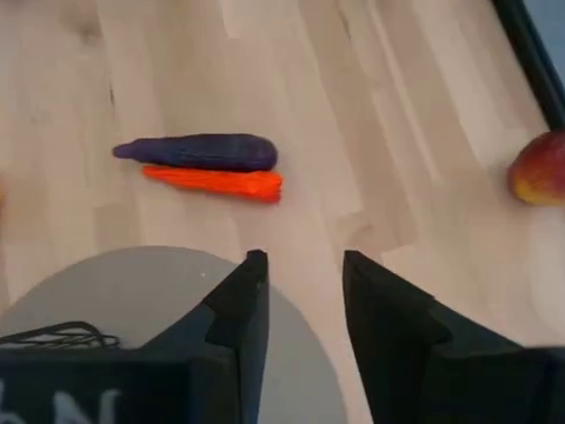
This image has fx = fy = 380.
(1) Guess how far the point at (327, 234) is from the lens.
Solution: 0.409 m
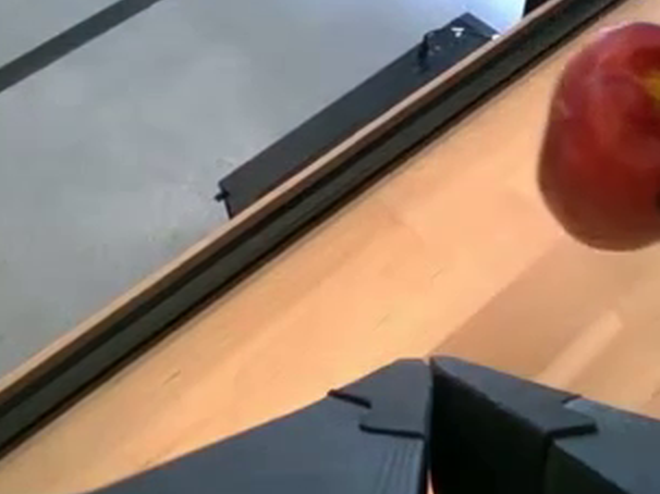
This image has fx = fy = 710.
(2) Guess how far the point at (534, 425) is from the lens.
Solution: 0.066 m
